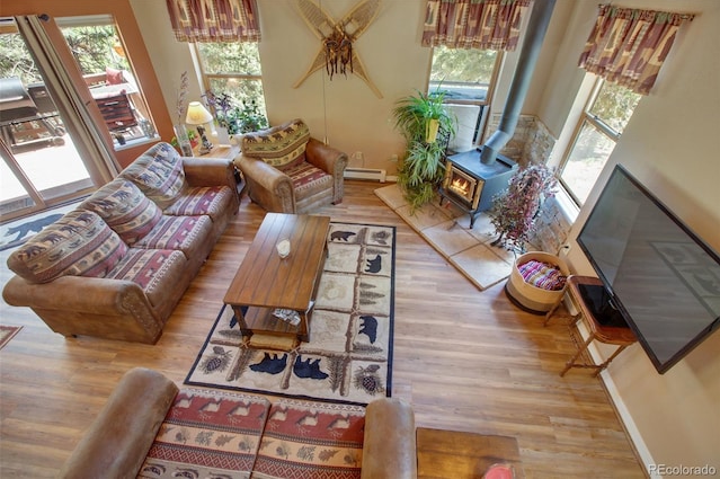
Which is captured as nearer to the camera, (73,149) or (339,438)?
(339,438)

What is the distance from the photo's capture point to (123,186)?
9.28 ft

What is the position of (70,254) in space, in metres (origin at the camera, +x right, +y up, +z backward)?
(-2.07, -0.10, -2.31)

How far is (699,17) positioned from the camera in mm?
1802

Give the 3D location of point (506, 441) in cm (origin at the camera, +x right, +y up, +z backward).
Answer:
(64, -88, -142)

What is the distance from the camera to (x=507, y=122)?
10.8 ft

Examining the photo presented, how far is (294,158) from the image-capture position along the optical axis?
3.89m

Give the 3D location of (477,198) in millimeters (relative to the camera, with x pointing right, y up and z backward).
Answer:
(1232, 426, -3399)

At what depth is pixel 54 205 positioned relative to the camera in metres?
3.97

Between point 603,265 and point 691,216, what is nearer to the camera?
point 691,216

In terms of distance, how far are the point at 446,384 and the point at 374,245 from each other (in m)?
1.58

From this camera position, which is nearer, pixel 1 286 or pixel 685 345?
pixel 685 345

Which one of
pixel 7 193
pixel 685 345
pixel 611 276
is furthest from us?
pixel 7 193

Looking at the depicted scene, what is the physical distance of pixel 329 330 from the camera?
8.62 ft

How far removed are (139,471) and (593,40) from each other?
4.03 m

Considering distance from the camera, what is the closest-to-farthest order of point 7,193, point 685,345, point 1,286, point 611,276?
point 685,345 < point 611,276 < point 1,286 < point 7,193

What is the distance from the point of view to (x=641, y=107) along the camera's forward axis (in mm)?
2128

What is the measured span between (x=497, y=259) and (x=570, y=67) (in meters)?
1.94

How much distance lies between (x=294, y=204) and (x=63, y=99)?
2782 millimetres

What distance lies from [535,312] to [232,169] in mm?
3346

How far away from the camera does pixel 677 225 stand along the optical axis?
1629 mm

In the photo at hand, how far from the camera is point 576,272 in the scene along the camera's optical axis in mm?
2712

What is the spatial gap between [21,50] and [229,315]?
3521 millimetres
